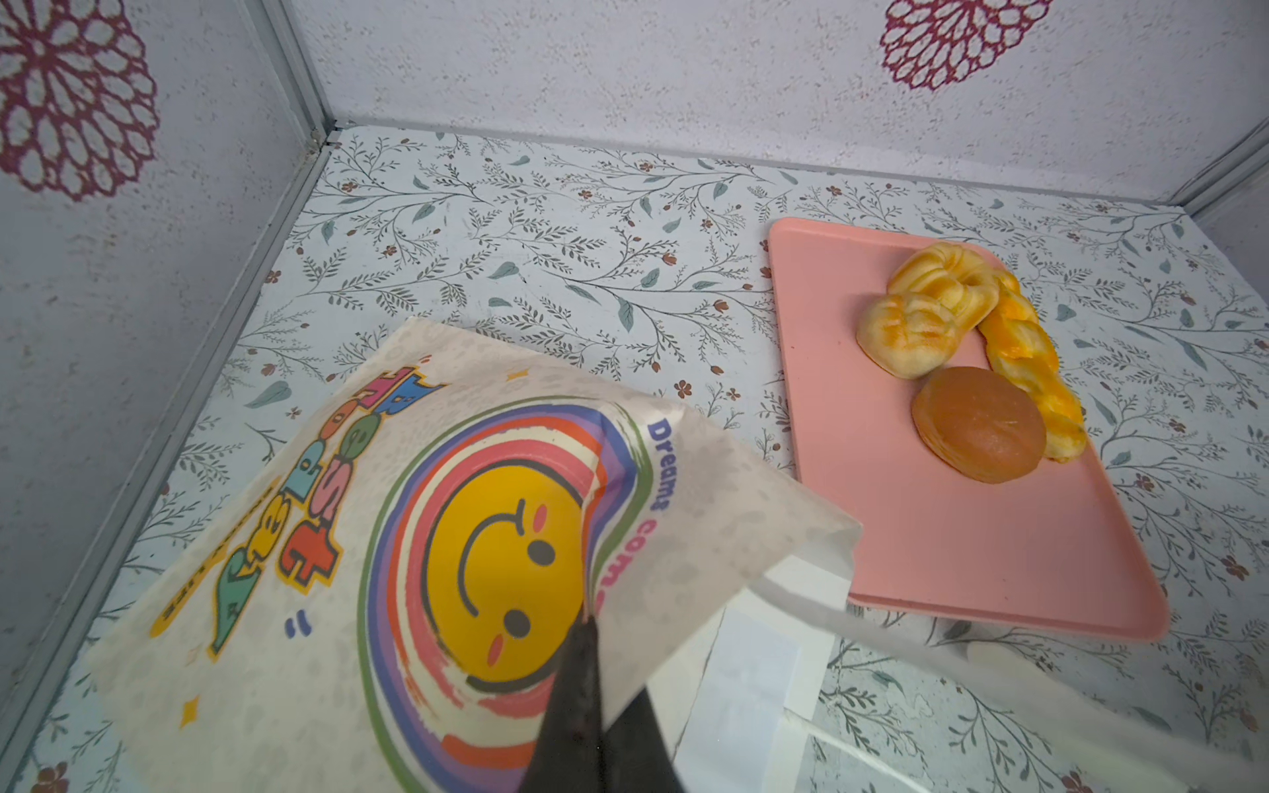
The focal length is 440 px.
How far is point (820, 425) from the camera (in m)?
0.390
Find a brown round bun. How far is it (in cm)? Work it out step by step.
Position in the image: (980, 425)
Edge pixels: (952, 466), (1009, 382)
Size in pixels = √((1009 − 952)² + (466 − 382)²) = 102 px
Physical size ≈ 8.3 cm
Depth = focal length × physical size ÷ size in pixels = 440 × 8.3 ÷ 102 = 35.8 cm
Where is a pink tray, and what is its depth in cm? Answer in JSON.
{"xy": [1024, 552], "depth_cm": 35.0}
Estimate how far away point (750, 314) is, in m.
0.450
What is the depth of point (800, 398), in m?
0.402
